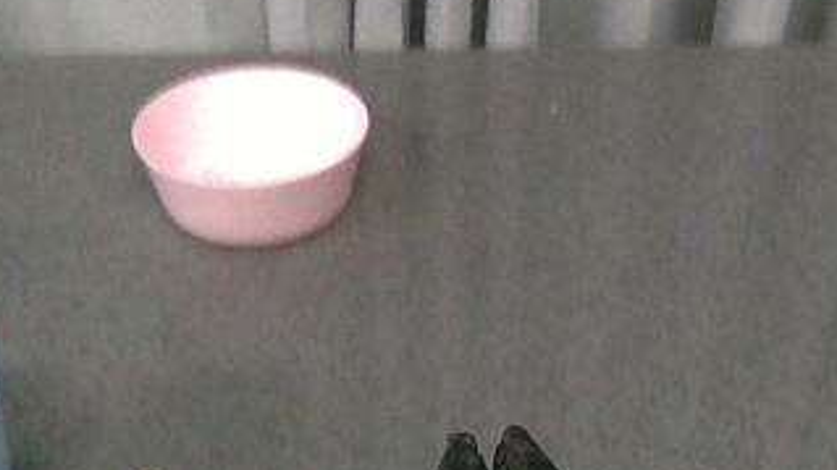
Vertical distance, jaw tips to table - 23.0 centimetres
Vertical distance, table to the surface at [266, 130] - 1.7 centimetres
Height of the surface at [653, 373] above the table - 0.0 centimetres
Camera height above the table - 30.5 centimetres
